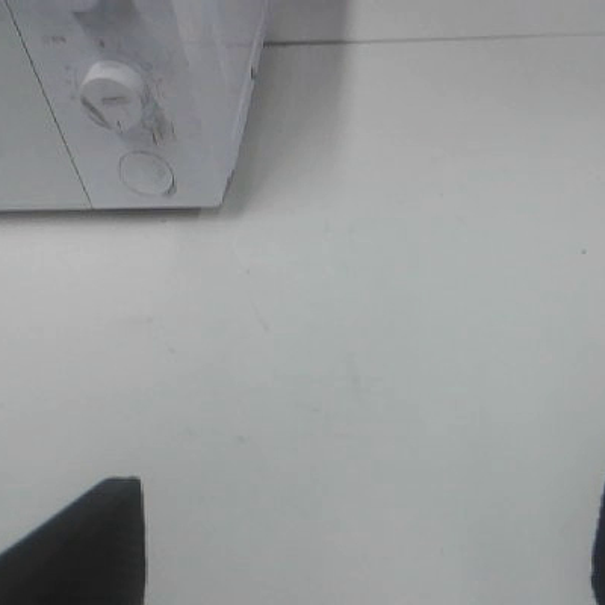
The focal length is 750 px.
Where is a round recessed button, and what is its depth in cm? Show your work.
Pixel: (147, 174)
Edges: (120, 173), (171, 173)
Size in pixels = 171 - 120 = 51 px
Real size ~ 3.4 cm
Distance = focal length * real size / size in pixels = 750 * 3.4 / 51 = 50.0 cm
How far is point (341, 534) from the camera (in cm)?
38.6
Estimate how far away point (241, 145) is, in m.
0.602
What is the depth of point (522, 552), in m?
0.376
